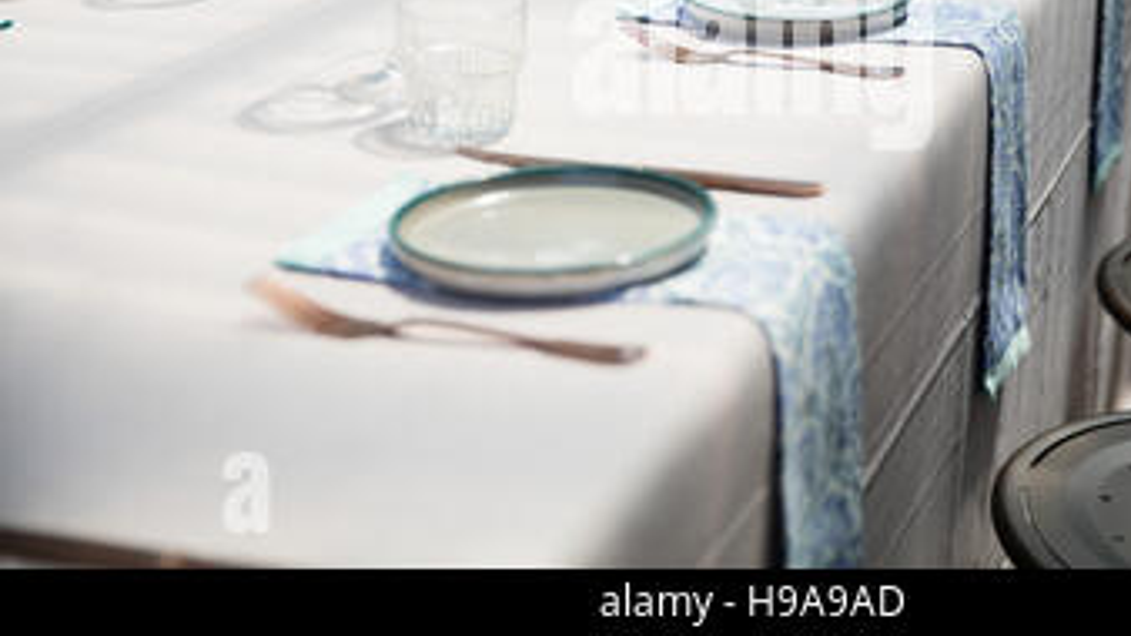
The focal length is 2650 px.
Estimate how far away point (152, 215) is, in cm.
164.1
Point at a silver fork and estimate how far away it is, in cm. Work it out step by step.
Pixel: (751, 55)
Endpoints: (624, 31), (901, 75)
Span in the image = sqrt((901 - 624)**2 + (75 - 31)**2) = 280 px
Physical span ~ 20.5 cm
Distance = focal length * physical span / span in the image = 2650 * 20.5 / 280 = 194.0 cm
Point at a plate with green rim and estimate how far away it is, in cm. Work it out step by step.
Pixel: (553, 232)
Endpoints: (389, 242), (714, 222)
Span in the image = sqrt((714 - 389)**2 + (242 - 222)**2) = 326 px
Physical span ~ 19.6 cm
Distance = focal length * physical span / span in the image = 2650 * 19.6 / 326 = 159.3 cm
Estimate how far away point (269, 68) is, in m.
1.886
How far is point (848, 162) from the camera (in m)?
1.732
